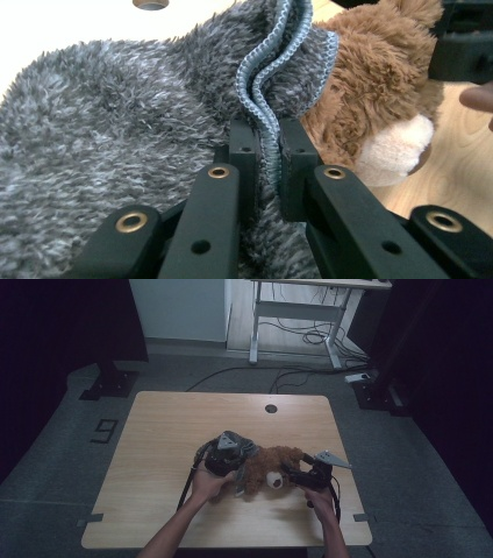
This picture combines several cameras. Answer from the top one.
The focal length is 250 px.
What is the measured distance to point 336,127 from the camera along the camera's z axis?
14.5 centimetres

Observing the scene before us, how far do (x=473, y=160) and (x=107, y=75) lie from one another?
1.138 feet

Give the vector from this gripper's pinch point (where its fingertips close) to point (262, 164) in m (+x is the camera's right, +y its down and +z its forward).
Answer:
(-0.004, 0.003, -0.014)

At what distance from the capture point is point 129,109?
13.1 cm

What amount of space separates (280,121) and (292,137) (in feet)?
0.05

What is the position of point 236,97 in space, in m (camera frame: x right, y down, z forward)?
(-0.004, -0.018, 0.108)

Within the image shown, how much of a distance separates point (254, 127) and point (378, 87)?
94 millimetres

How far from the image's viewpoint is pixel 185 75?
0.13 m

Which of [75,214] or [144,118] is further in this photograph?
[144,118]

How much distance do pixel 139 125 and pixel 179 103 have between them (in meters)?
0.02

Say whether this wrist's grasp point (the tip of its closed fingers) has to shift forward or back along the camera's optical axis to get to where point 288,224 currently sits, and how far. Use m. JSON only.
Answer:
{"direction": "back", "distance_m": 0.024}

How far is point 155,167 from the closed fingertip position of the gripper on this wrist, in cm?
5.3

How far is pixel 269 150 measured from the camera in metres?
0.10

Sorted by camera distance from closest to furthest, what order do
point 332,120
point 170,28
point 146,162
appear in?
point 146,162 < point 332,120 < point 170,28

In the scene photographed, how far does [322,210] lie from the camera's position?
6.8 centimetres

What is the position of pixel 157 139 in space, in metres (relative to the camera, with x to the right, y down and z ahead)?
(-0.044, 0.001, 0.125)

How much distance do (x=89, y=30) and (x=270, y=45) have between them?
298mm

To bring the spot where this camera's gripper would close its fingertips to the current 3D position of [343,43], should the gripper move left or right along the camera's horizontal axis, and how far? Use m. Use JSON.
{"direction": "right", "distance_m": 0.047}

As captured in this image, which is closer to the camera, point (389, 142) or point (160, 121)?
point (160, 121)

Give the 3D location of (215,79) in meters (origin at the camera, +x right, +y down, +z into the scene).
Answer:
(-0.014, -0.027, 0.116)

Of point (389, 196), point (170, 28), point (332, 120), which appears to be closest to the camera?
point (332, 120)

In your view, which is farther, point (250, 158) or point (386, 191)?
point (386, 191)

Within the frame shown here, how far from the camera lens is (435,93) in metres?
0.16

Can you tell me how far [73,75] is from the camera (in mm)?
135

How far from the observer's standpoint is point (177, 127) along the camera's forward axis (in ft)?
0.41

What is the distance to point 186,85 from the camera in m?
0.13
